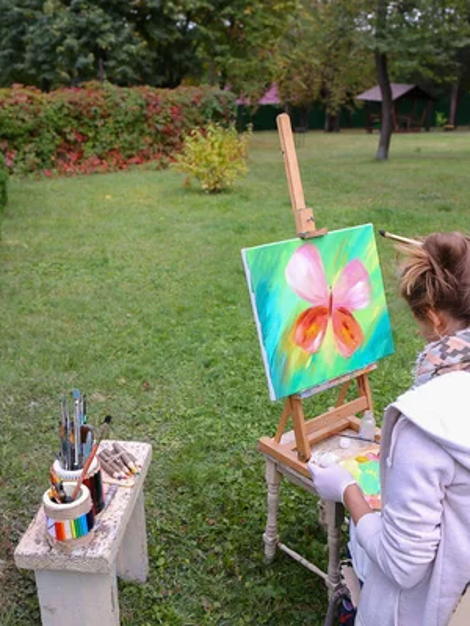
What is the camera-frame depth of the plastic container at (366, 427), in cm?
253.9
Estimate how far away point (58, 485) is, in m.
1.950
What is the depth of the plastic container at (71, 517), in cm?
193.3
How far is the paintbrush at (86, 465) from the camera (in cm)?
197.8
